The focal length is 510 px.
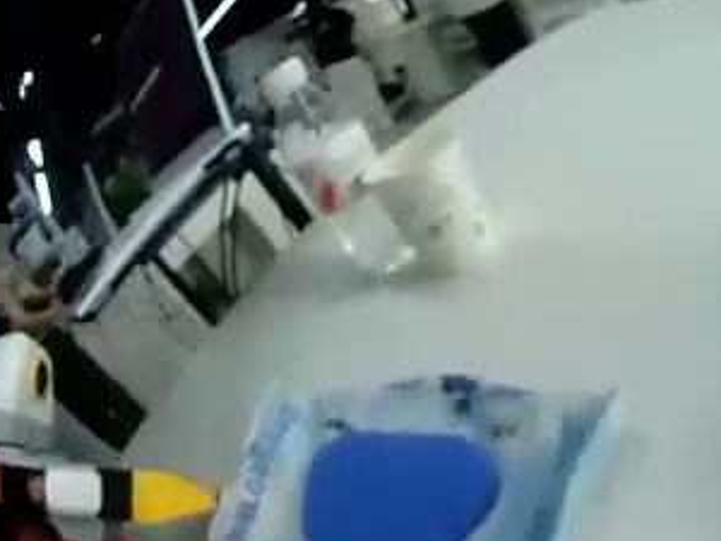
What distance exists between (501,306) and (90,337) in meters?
1.651

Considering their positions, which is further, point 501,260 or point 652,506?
point 501,260

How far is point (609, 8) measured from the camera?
2.932 feet

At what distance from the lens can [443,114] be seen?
2.351 ft

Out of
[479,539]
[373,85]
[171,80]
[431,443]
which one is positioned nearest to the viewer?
[479,539]

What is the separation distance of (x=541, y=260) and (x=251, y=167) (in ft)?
1.699

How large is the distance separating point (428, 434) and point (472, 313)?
90 millimetres

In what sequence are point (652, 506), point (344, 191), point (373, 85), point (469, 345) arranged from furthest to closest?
1. point (373, 85)
2. point (344, 191)
3. point (469, 345)
4. point (652, 506)

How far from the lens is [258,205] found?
6.338 ft

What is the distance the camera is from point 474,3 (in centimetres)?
248.4

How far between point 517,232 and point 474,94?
1.517 ft

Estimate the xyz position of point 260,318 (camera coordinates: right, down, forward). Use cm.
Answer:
(-9.8, 4.3, 49.1)

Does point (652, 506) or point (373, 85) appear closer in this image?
point (652, 506)

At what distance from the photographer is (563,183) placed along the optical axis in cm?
35.1

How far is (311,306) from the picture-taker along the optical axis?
437mm

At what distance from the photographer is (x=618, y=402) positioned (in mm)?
178

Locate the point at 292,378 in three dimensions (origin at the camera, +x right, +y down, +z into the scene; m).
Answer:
(-0.051, 0.075, 0.362)

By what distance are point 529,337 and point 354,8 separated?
4497mm

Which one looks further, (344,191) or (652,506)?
(344,191)

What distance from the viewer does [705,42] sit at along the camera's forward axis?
46.6 centimetres

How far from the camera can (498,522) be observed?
16.5cm

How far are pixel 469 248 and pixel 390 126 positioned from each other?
12.526 feet

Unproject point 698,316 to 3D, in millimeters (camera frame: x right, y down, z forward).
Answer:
(146, 16, 187)
